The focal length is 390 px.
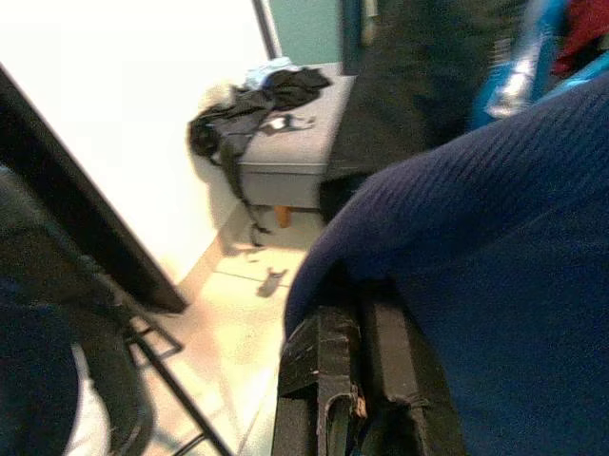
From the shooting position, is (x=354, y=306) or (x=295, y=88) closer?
(x=354, y=306)

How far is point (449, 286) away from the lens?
0.087 meters

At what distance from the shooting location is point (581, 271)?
0.075m

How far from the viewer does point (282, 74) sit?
1.030 metres

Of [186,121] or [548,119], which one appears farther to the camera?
[186,121]

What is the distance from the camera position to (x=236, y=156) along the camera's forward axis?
91.5 cm

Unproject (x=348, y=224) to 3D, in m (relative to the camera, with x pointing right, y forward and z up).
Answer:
(0.009, 0.077, 0.000)

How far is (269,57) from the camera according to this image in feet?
3.979

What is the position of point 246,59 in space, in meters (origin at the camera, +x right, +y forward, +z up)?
(-0.171, 1.117, 0.487)

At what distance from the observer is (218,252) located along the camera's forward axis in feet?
3.666

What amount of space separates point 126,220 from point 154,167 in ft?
0.462

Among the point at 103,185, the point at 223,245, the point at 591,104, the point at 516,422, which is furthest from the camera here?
the point at 223,245

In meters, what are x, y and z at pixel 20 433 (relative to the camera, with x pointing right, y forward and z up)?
(-0.257, 0.347, -0.187)

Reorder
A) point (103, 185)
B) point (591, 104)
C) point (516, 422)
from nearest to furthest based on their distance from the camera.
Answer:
1. point (591, 104)
2. point (516, 422)
3. point (103, 185)

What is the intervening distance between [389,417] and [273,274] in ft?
3.305

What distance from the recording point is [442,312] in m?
0.093

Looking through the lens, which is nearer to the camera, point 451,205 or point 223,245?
point 451,205

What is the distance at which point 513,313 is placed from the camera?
0.088 m

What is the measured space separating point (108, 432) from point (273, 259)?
660 mm

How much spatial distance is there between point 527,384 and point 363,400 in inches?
2.38

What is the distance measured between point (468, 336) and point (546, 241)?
34 mm

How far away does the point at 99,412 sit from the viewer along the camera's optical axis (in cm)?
45.6

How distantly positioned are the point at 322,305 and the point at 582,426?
3.17 inches
